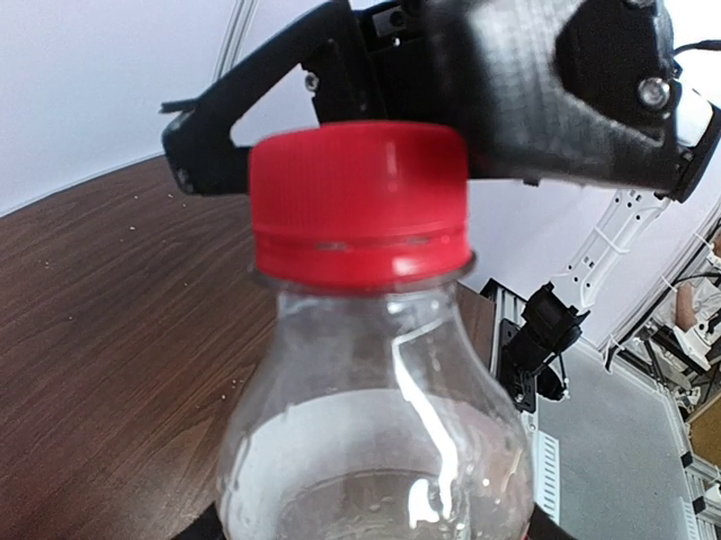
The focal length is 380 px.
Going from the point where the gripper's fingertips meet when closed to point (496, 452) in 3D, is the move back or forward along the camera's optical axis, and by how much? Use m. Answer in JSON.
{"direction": "back", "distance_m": 0.029}

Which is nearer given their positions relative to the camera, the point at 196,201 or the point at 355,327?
the point at 355,327

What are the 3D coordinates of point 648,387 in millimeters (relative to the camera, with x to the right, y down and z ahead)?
(641, 244, 690)

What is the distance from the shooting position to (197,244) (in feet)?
1.604

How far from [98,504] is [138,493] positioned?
36 mm

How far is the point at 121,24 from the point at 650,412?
3.956ft

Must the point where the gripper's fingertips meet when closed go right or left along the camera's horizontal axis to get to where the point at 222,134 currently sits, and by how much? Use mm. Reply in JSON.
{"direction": "left", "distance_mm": 32}

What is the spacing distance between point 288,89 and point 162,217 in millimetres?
375

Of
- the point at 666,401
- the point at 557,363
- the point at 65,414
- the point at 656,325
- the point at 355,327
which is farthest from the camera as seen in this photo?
the point at 656,325

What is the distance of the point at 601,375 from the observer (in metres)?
0.647

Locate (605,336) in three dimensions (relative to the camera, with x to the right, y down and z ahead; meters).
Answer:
(0.503, 0.118, 0.700)

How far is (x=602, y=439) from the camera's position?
19.46 inches

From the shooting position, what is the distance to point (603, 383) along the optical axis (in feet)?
2.051

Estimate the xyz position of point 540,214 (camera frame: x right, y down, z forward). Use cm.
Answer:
(31.9, -12.7, 65.8)

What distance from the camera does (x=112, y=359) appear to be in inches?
12.13

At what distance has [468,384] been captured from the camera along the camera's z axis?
0.068 meters

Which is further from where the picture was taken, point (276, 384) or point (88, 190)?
point (88, 190)

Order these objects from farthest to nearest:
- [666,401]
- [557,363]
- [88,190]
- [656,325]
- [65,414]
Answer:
1. [656,325]
2. [666,401]
3. [557,363]
4. [88,190]
5. [65,414]

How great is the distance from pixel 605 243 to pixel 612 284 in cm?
31.5

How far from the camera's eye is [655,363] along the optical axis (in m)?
0.827

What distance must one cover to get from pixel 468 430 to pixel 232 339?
0.375 metres

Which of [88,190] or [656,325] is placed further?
[656,325]

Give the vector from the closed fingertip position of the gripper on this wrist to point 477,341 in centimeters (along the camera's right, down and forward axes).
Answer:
(16.6, 4.1, 48.1)

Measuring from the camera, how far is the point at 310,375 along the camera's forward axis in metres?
0.064

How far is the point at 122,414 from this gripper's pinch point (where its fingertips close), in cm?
29.4

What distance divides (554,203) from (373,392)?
69.1 cm

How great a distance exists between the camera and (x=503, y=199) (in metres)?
0.669
